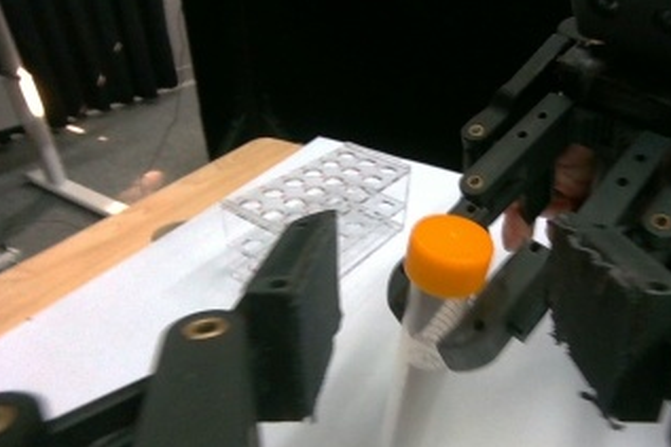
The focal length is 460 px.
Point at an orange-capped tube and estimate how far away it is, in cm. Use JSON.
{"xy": [449, 244], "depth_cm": 11.3}
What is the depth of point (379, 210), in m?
0.46
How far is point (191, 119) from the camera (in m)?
2.21
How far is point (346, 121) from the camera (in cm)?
133.9
